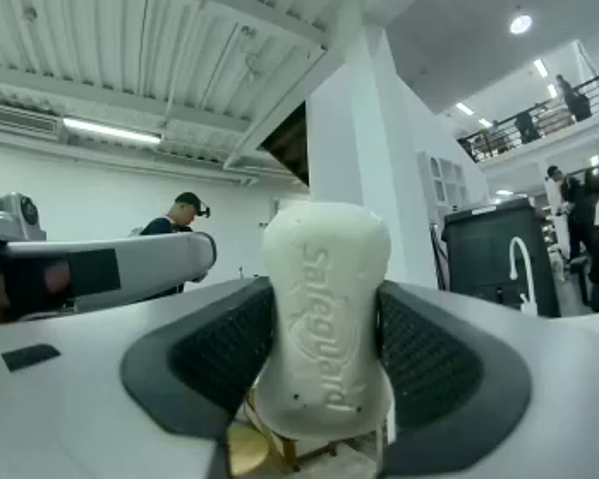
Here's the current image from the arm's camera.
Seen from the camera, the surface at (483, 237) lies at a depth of 1213 millimeters.
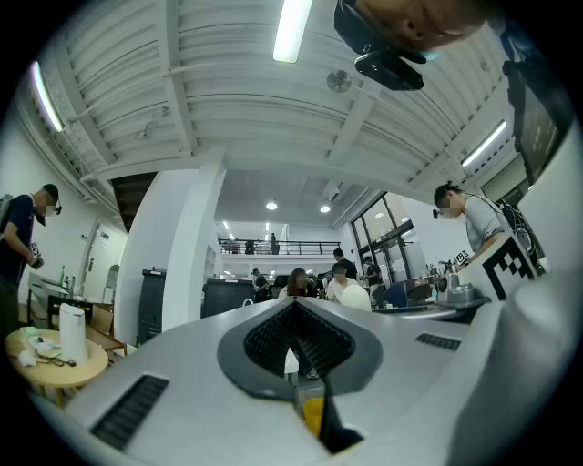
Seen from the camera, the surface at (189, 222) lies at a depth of 962 millimeters.
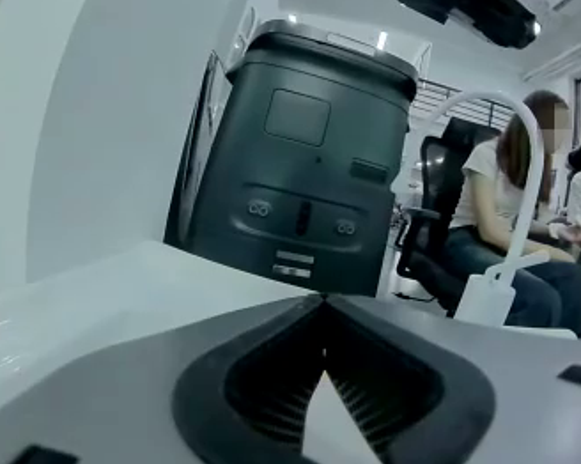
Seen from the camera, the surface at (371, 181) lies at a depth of 627 millimeters.
